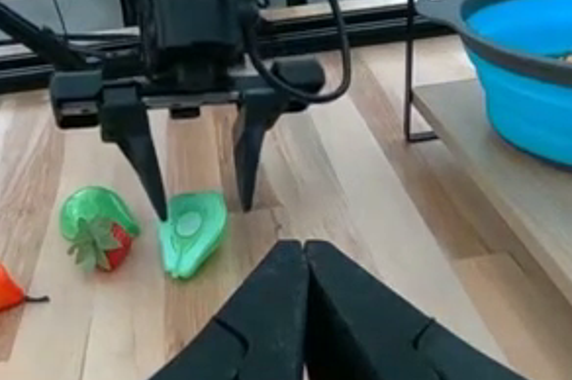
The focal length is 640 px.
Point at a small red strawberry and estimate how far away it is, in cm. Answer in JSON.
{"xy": [100, 241], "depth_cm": 40.7}
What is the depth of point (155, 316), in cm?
37.7
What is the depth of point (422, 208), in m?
0.444
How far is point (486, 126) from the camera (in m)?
0.435
